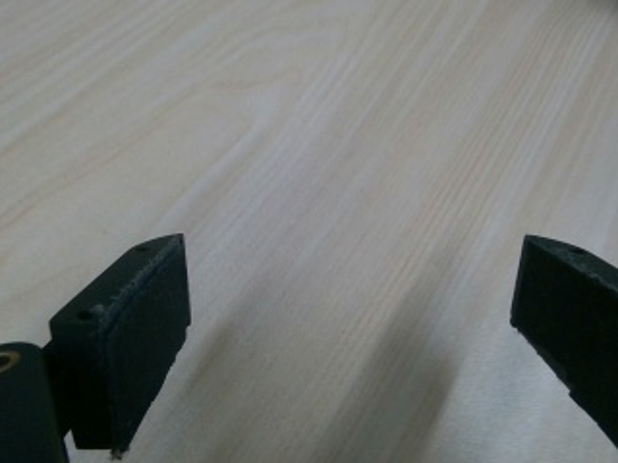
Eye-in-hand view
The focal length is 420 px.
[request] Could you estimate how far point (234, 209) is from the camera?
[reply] Roughly 13.6 cm.
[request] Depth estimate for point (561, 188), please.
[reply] Roughly 14.8 cm.
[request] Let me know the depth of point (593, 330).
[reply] Roughly 7.2 cm.
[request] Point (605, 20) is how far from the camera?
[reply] Roughly 19.4 cm.
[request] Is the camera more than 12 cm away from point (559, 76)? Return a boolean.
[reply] True
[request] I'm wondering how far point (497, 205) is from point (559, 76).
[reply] Roughly 7.6 cm.
